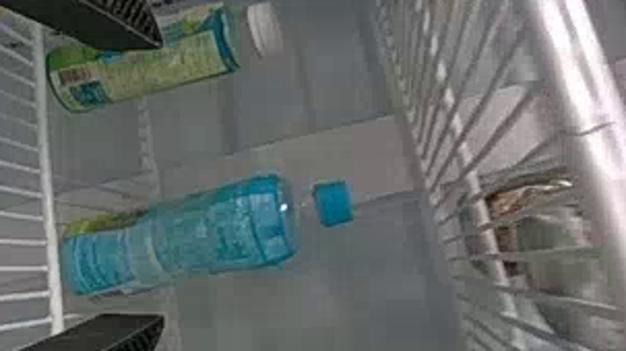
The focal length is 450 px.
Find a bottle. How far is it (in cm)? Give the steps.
Location: (226, 230)
Edges: (61, 258), (350, 205)
Span in pixels = √((350 - 61)² + (258 - 205)²) = 294 px
True span ≈ 19.8 cm
Distance from the camera = focal length · true span / span in pixels = 450 · 19.8 / 294 = 30.3 cm
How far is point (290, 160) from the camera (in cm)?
48.3
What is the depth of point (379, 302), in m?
0.460
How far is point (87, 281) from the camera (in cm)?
30.1
